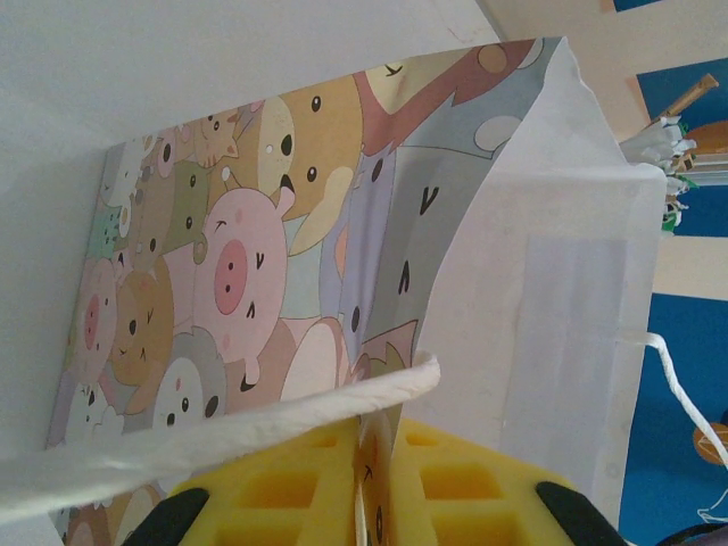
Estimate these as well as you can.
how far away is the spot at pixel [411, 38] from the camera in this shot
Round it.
18 in

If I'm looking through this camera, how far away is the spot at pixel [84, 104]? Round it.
10 in

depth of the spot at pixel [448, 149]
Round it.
4 in

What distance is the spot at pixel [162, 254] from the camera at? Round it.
7 in

